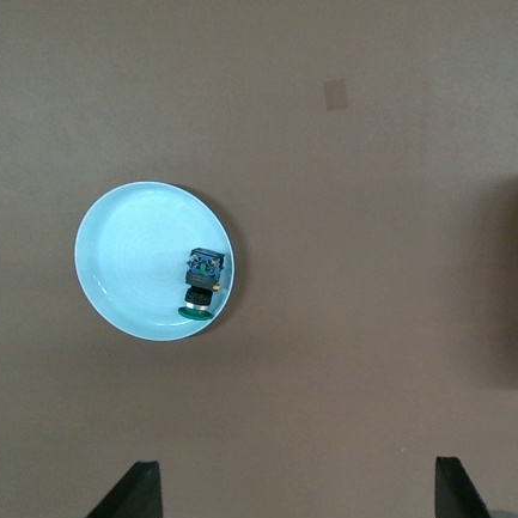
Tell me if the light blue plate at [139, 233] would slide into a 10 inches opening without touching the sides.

Yes

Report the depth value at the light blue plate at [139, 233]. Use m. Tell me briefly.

From the lens, the light blue plate at [139, 233] is about 0.543 meters away.

